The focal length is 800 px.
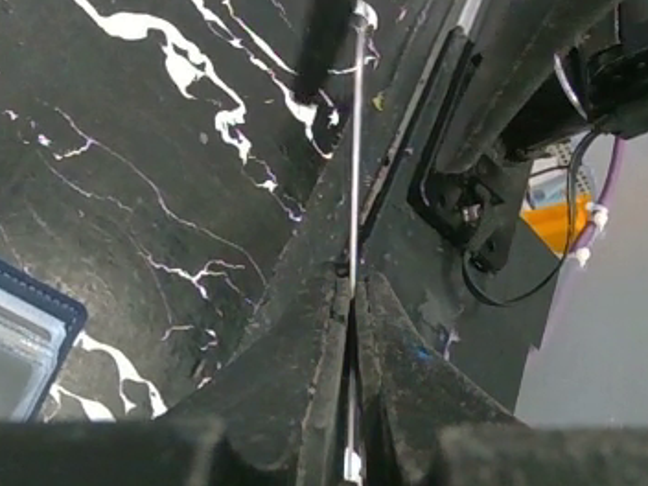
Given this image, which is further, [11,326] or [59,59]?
[59,59]

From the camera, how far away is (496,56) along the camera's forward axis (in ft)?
0.492

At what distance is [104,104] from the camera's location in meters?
0.300

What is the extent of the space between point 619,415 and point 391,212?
20.2cm

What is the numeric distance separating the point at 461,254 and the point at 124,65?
192 mm

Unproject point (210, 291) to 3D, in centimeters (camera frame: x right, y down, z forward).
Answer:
(-4.3, 1.8, 31.2)

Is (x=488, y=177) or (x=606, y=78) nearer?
(x=606, y=78)

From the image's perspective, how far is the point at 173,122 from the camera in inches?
12.56

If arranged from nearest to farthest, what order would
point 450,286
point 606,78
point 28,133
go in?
point 28,133 → point 606,78 → point 450,286

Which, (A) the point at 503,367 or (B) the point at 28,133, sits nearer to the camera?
(B) the point at 28,133

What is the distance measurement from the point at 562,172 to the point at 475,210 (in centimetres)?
11.0

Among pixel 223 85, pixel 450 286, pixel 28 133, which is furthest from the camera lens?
pixel 450 286

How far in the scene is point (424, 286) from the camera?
389mm

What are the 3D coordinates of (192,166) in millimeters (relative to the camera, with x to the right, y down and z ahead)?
(-52, -31, 319)

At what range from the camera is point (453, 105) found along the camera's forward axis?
1.409ft

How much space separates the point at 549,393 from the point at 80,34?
29.8 centimetres

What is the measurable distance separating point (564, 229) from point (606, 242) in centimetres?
5.0

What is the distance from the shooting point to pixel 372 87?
0.403 m

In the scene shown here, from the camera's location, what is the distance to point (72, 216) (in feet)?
0.927

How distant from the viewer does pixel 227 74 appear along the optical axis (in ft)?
1.121

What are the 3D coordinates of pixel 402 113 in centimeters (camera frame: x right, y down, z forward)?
(4.2, -6.8, 41.3)

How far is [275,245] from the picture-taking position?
33.7 centimetres

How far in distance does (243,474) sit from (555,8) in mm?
110
